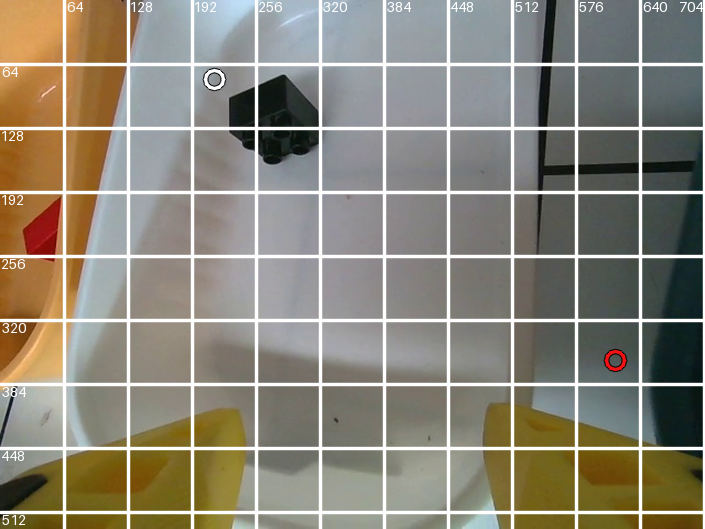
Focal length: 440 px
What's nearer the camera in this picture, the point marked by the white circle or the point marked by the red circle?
point marked by the red circle
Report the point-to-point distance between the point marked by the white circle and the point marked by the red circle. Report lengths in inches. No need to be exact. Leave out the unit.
8
